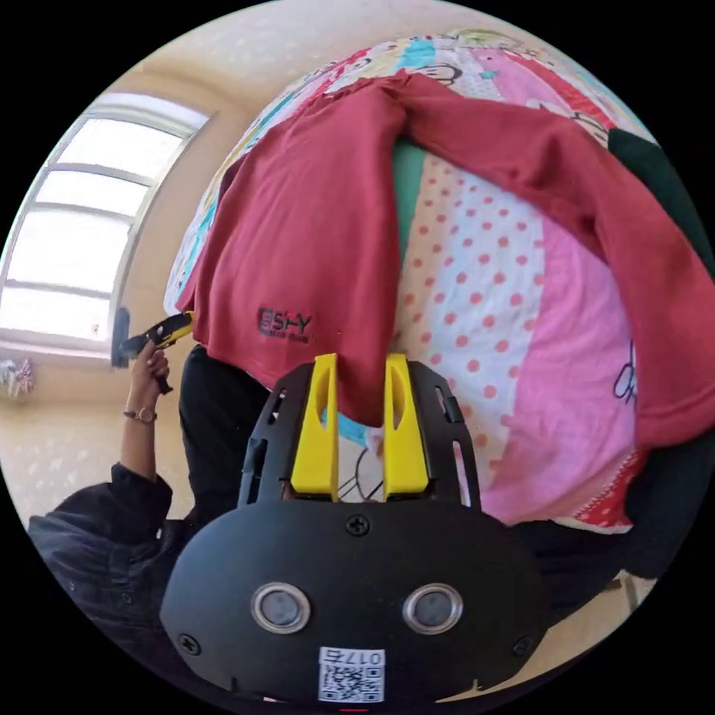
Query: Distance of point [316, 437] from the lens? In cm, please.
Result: About 7.4 centimeters
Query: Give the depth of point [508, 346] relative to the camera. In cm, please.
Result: About 10.6 centimeters
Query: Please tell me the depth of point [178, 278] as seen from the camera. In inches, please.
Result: About 20.8 inches
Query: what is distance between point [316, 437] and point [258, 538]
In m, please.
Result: About 0.040 meters
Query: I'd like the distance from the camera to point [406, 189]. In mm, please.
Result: About 149 millimeters
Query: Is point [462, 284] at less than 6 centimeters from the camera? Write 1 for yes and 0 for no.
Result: 0
